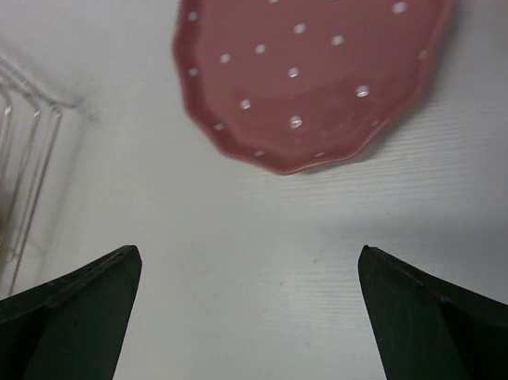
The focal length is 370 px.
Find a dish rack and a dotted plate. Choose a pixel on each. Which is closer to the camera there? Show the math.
Dish rack: at (11, 125), depth ≈ 45.0 cm
Dotted plate: at (297, 70), depth ≈ 25.6 cm
Compare the depths: 25.6 < 45.0
Answer: dotted plate
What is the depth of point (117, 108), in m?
0.360
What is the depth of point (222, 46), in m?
0.284
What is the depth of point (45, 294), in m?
0.093
